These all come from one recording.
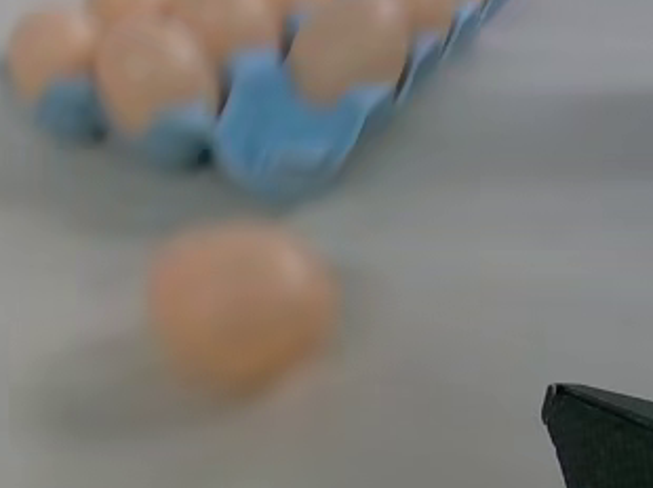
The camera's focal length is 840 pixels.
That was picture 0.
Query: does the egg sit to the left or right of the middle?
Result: Left
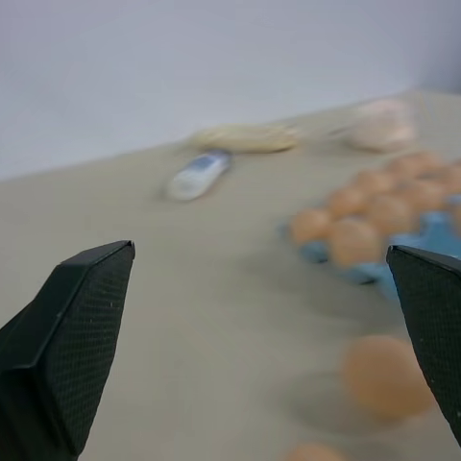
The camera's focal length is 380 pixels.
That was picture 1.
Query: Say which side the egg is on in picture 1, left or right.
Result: Right
